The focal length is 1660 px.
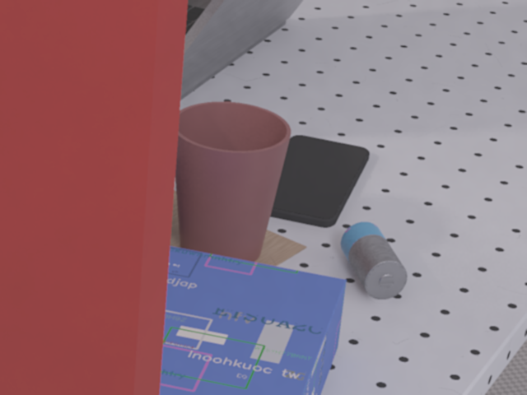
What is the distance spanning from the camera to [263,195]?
121.6 centimetres

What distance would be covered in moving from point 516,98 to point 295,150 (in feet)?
0.903

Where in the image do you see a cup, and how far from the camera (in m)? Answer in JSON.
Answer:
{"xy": [228, 179], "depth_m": 1.196}

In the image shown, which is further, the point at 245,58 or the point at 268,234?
the point at 245,58

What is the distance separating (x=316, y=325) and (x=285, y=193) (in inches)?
11.19

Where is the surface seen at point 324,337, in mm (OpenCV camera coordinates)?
(39, 90, 1064)

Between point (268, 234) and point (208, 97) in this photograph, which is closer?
point (268, 234)

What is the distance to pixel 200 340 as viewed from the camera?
3.432 ft

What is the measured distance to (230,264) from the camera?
113.5 cm

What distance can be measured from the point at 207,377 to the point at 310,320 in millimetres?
99

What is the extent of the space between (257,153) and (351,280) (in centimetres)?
13.1

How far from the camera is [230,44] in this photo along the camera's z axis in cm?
151.4

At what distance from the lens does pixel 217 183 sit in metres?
1.199

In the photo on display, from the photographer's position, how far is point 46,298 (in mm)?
617

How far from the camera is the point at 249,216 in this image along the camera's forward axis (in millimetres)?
1220

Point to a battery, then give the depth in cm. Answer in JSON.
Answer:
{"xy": [374, 260], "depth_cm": 121.4}

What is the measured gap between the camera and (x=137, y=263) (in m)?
0.590

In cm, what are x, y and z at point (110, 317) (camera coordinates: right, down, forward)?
(-5.6, 4.4, 60.6)

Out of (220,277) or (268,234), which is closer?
(220,277)
